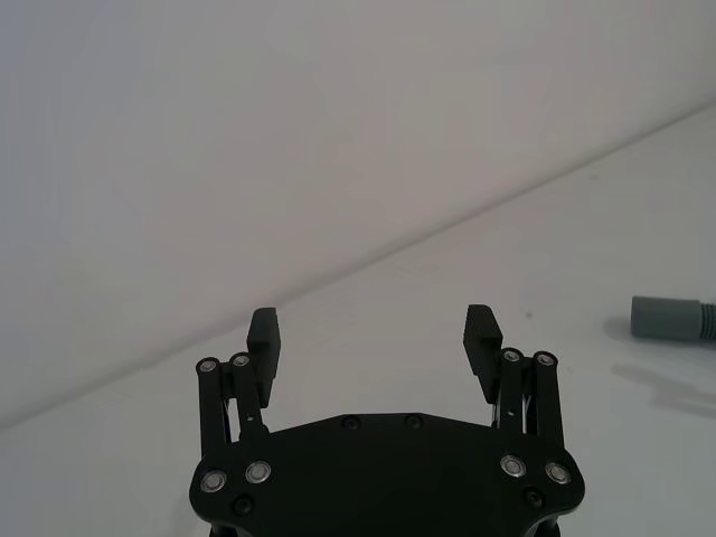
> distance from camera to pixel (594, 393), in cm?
28.6
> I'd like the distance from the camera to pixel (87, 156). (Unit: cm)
27.3
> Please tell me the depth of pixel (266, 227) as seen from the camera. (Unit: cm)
36.7
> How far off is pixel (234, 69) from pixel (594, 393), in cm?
32.5
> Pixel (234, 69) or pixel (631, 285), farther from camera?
pixel (631, 285)
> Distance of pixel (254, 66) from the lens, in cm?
30.8
